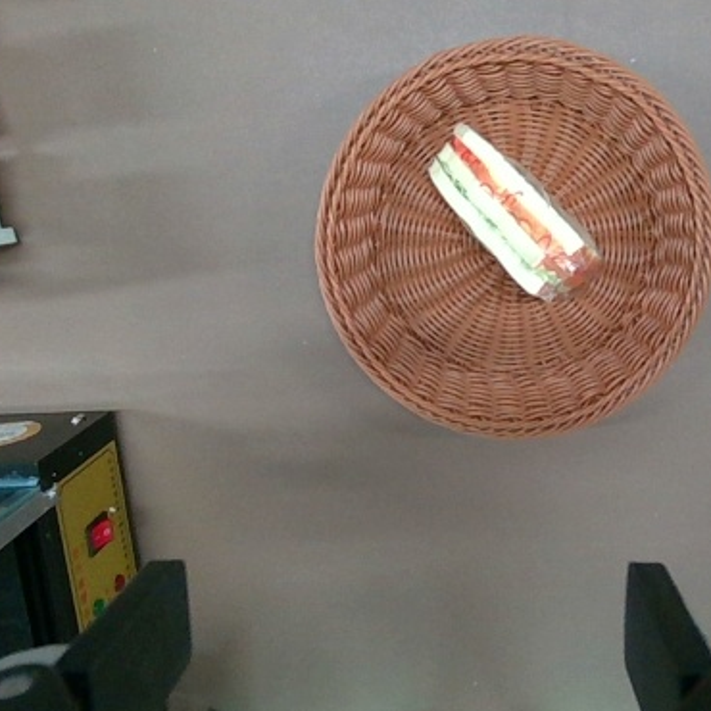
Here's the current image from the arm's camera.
Question: width of the sandwich?
Answer: about 0.051 m

Question: how wide is the basket, more than 0.22 m?
Answer: yes

